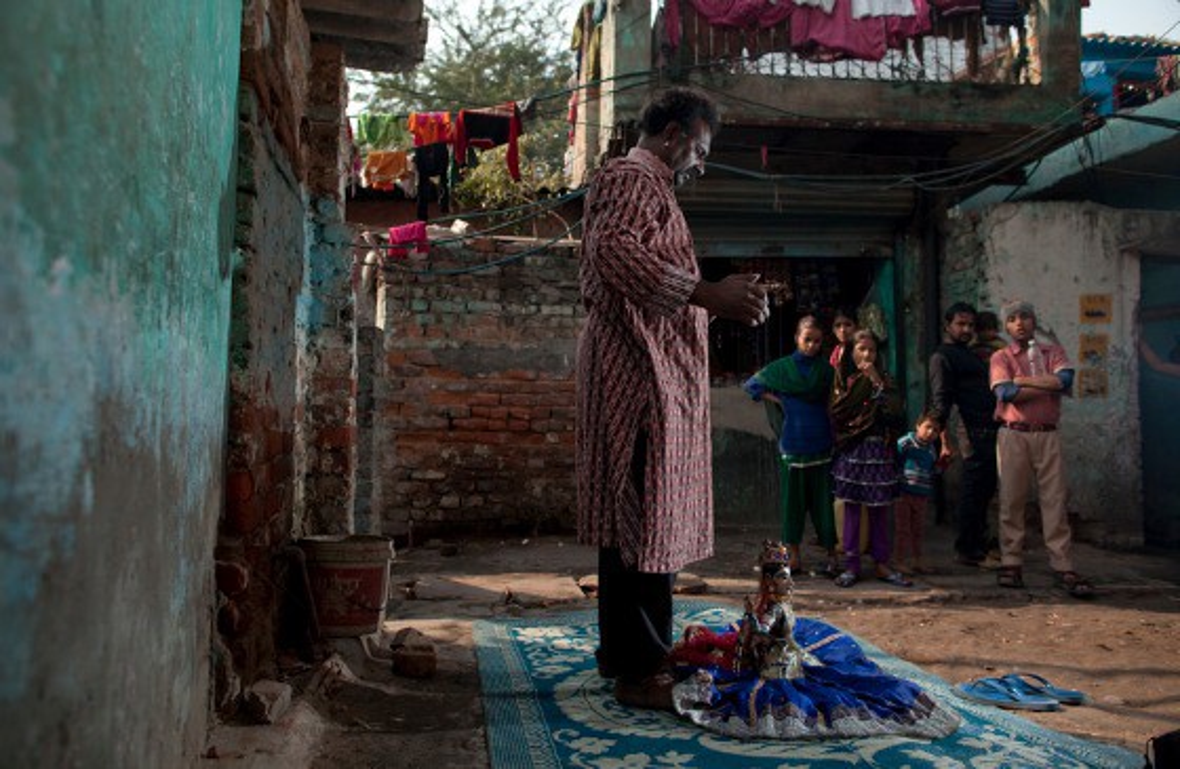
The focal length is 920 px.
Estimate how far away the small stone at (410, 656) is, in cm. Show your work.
Edges: (412, 627), (412, 678)
Actual size ≈ 18.1 cm
Size in pixels = 678 - 627 = 51 px
Distance from the camera = focal length · actual size / size in pixels = 920 · 18.1 / 51 = 326.5 cm
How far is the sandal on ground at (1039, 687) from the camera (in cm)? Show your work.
Edges: (1002, 675), (1087, 701)
Actual size ≈ 30.3 cm
Size in pixels = √((1087 - 1002)² + (701 - 675)²) = 89 px
Distance from the camera = focal length · actual size / size in pixels = 920 · 30.3 / 89 = 313.2 cm
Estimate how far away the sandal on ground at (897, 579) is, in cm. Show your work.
Edges: (877, 575), (914, 583)
Actual size ≈ 23.6 cm
Size in pixels = √((914 - 877)² + (583 - 575)²) = 38 px
Distance from the camera = focal length · actual size / size in pixels = 920 · 23.6 / 38 = 571.4 cm
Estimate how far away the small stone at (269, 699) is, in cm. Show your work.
Edges: (241, 702), (291, 702)
Actual size ≈ 13.6 cm
Size in pixels = 291 - 241 = 50 px
Distance from the camera = focal length · actual size / size in pixels = 920 · 13.6 / 50 = 250.2 cm
